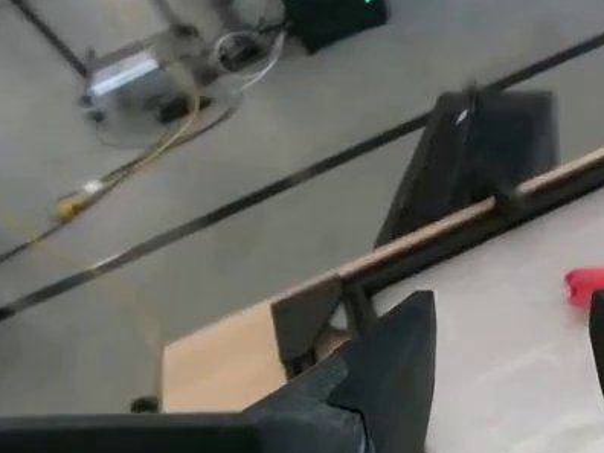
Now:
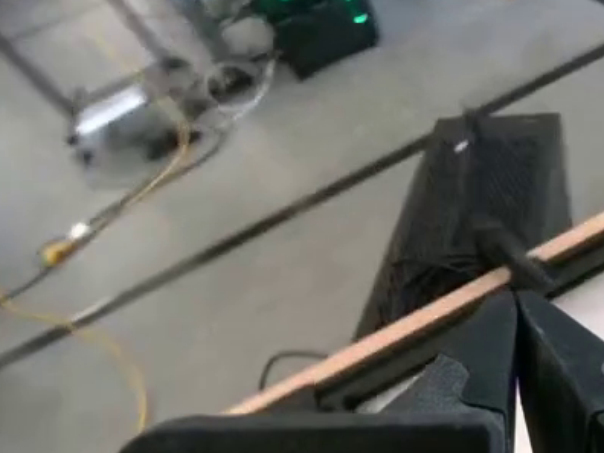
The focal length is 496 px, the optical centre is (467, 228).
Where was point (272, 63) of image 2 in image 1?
[282, 35]
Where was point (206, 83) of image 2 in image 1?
[217, 51]
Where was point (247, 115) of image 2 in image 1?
[256, 84]
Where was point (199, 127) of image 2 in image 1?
[209, 94]
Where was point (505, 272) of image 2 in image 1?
[491, 200]
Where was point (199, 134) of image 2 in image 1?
[209, 101]
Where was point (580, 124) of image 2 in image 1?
[576, 108]
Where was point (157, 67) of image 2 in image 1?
[169, 33]
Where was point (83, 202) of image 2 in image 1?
[96, 159]
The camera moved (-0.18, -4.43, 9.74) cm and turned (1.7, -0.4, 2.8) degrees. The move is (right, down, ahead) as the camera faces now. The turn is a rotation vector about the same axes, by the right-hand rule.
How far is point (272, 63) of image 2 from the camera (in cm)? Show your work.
Same point in image 1: (282, 35)
Lens distortion: small
Without the rotation = (282, 35) rotated by (-1.7, 0.4, -2.8) degrees = (279, 61)
Disparity in x = 279 - 272 = 7 px, too small to triangulate
Depth ≈ 258.4 cm
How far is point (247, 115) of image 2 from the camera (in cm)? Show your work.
Same point in image 1: (256, 84)
Lens distortion: small
Without the rotation = (256, 84) rotated by (-1.7, 0.4, -2.8) degrees = (255, 110)
Disparity in x = 255 - 247 = 8 px, too small to triangulate
Depth ≈ 235.1 cm
